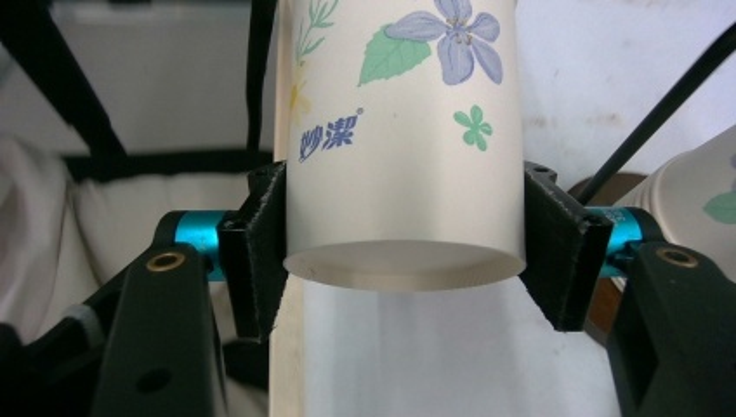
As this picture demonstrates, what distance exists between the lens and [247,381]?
31.9 cm

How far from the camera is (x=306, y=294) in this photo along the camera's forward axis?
0.191 m

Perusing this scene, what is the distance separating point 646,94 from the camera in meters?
0.267

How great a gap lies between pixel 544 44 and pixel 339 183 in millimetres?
291

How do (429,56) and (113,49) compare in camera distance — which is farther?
(113,49)

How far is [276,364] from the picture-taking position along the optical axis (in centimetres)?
17.5

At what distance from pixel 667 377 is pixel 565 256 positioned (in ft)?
0.082

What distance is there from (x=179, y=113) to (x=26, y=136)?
1.066 feet

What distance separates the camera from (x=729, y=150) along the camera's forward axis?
13.0cm

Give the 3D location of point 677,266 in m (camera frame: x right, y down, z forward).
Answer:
(0.055, 0.010, 0.066)

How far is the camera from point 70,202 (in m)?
0.344

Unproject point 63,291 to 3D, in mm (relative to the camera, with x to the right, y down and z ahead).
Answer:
(-245, 67, 301)

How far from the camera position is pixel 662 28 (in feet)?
0.997

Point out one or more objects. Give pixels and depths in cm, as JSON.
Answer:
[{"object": "cup", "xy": [403, 165], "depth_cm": 6.5}]

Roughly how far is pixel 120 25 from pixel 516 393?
53.02 inches

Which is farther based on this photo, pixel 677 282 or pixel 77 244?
pixel 77 244

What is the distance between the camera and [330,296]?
0.627ft
